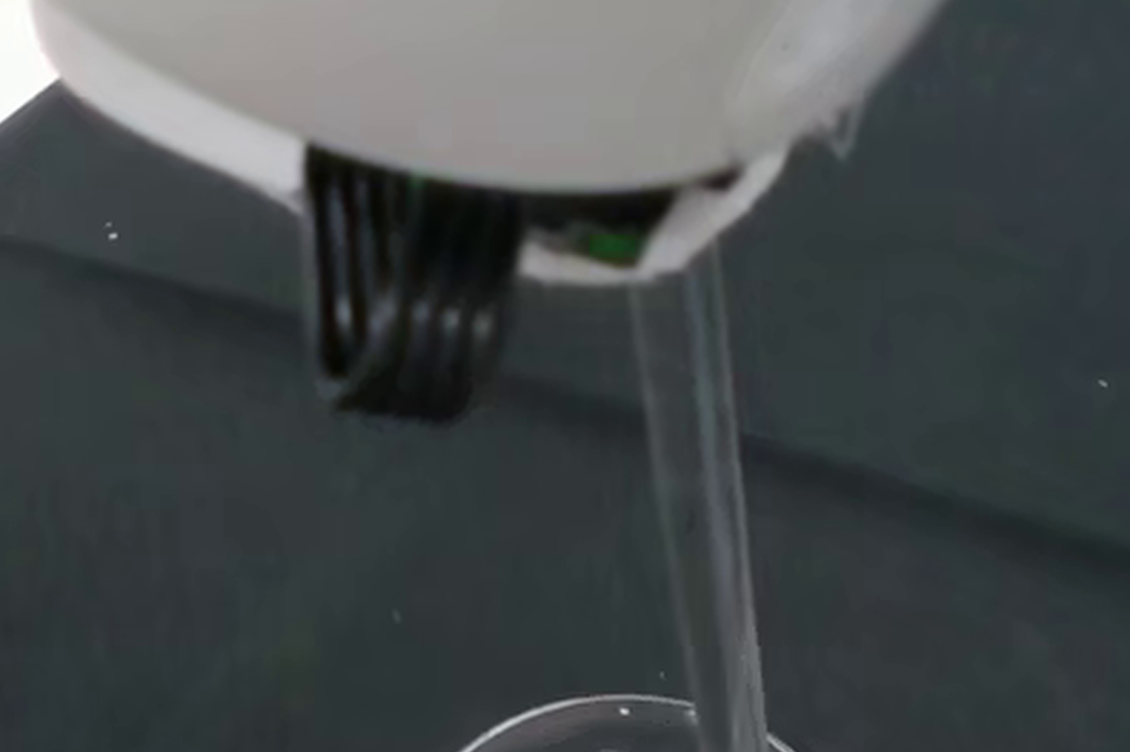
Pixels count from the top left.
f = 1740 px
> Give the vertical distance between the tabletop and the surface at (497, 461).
Approx. 0 millimeters.
